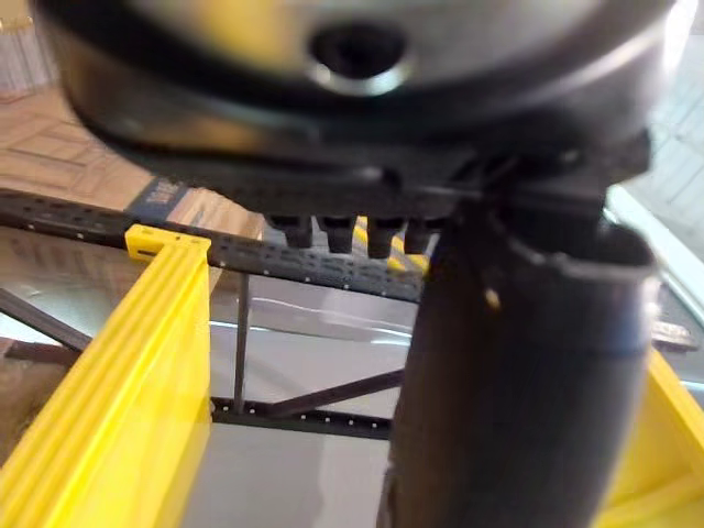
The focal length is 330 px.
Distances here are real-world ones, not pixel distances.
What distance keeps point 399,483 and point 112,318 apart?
1.160 feet

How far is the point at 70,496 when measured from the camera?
0.216 m

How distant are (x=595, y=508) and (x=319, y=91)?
0.238 feet

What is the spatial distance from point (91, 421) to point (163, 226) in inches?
10.68

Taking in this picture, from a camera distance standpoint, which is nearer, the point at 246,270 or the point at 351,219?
the point at 351,219

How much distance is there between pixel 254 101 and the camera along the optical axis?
46 mm

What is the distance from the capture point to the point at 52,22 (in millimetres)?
40

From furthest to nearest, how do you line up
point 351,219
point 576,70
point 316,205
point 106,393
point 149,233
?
point 149,233 → point 106,393 → point 351,219 → point 316,205 → point 576,70

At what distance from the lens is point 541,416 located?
0.047m

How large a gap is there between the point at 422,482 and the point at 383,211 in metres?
0.054

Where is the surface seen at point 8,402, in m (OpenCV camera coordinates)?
(-0.437, 0.145, 0.388)

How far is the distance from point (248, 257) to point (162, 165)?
0.426 meters

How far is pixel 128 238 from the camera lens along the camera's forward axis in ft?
1.348

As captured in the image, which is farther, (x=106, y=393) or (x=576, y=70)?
(x=106, y=393)

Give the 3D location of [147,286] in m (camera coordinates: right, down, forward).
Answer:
(-0.239, 0.004, 0.358)

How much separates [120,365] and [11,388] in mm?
268

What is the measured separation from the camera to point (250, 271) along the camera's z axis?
0.449m

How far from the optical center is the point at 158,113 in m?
0.047

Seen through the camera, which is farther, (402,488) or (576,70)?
(402,488)

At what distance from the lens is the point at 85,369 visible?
0.908 feet

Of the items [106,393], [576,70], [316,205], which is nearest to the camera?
[576,70]

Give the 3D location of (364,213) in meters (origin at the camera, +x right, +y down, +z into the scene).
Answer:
(-0.001, -0.015, 0.072)

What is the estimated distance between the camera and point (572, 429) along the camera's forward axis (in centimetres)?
4.6
